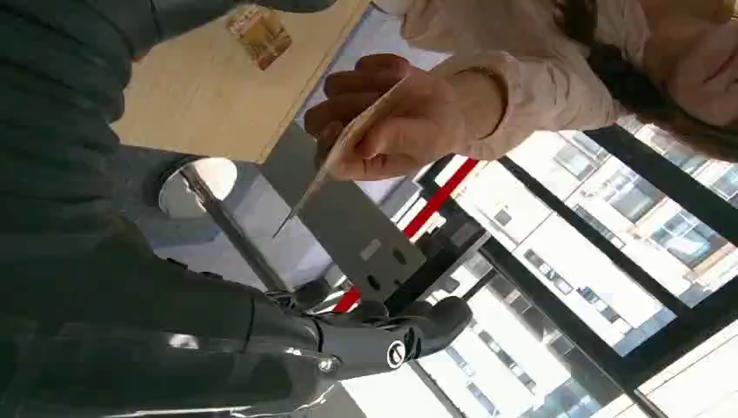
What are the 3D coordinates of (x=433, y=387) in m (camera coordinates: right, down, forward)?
(0.586, 1.596, 3.418)

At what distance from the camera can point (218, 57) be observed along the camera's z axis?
16.47 inches

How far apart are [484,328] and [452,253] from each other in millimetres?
2640

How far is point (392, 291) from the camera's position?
1.002 meters

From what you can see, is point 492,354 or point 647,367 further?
point 492,354

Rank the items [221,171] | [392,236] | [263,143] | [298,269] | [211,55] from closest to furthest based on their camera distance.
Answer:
[211,55], [263,143], [392,236], [221,171], [298,269]

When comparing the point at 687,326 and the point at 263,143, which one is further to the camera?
the point at 687,326

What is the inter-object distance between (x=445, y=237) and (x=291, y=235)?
5.653 ft

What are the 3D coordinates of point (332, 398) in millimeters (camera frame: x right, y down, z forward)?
(-297, 1511, 3039)

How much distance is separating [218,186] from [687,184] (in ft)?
7.022

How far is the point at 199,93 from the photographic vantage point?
1.423 ft

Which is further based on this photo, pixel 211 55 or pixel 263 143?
pixel 263 143

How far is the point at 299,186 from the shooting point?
1.151m

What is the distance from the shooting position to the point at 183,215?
1630 millimetres

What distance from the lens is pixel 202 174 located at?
1.532 metres

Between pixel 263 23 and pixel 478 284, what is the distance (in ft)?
10.652

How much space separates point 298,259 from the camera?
3029mm

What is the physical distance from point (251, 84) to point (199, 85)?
0.069m

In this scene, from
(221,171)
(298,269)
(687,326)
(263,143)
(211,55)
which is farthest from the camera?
(298,269)

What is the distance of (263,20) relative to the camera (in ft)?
1.388

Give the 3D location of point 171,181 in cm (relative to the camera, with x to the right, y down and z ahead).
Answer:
(-76.4, -11.8, 144.9)

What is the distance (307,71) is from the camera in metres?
0.535

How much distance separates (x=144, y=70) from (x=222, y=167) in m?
1.285
